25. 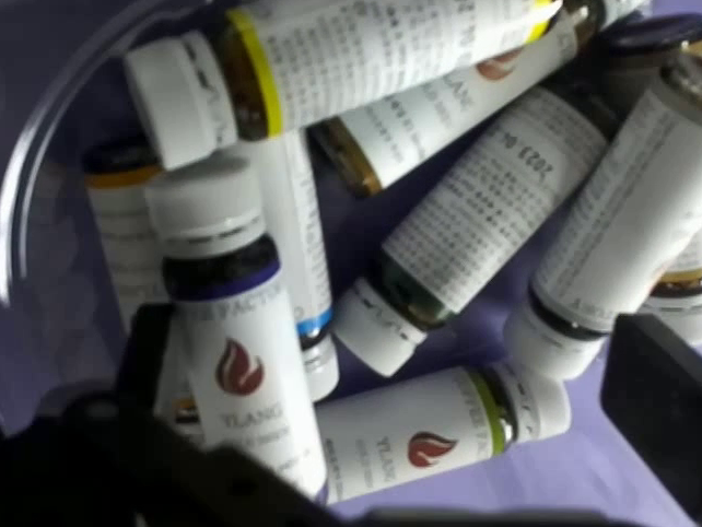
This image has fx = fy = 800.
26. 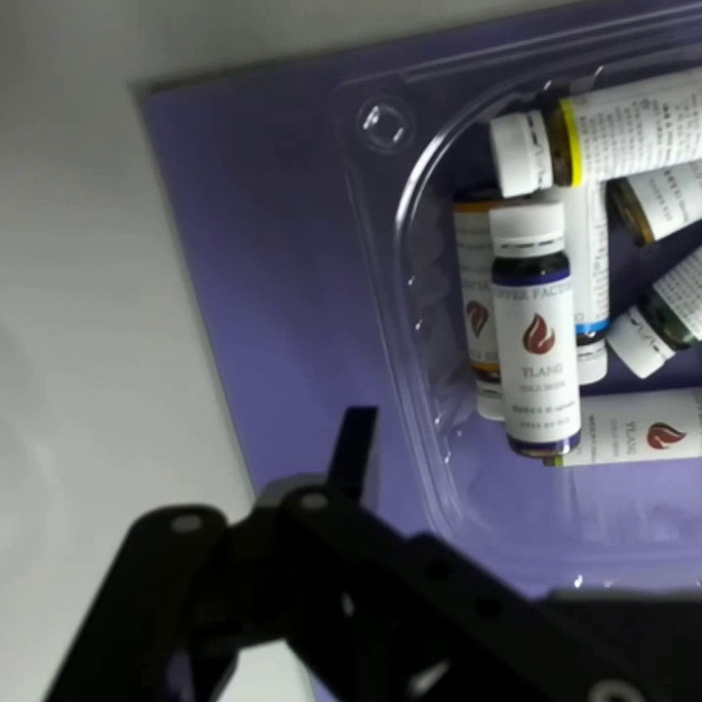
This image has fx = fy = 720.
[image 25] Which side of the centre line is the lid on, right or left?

left

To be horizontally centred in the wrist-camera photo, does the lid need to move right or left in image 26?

left

